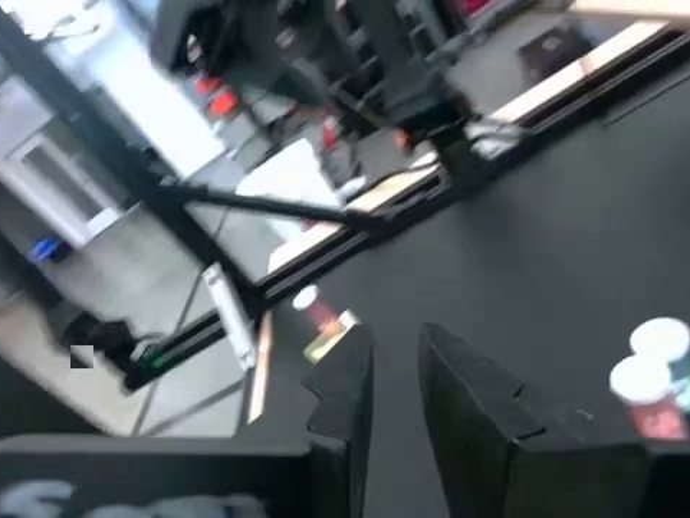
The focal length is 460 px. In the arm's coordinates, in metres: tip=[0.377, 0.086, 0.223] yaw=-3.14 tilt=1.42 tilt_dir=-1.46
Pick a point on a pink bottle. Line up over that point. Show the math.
Pink bottle: pixel (641, 379)
Spot straight below the gripper: below the image
Error right in the image ≈ 0.058 m
Error up in the image ≈ 0.094 m
Image right, in the arm's axes = (cos(yaw), sin(yaw)) = (cos(-3.14), sin(-3.14)) = (-1.000, -0.002)
Image up, in the arm's axes = (-sin(yaw), cos(yaw)) = (0.002, -1.000)
Move = error right · image right + error up · image up = 0.058 · (-1.000, -0.002) + 0.094 · (0.002, -1.000) = (-0.058, -0.094) m
Goal = tip + move = (0.377, 0.086) + (-0.058, -0.094) = (0.319, -0.008) m
Length of the move = √((-0.058)² + (-0.094)²) = 0.110 m
Lined up to begin with (within 0.02 m)? 0.110 ≥ 0.02, so no
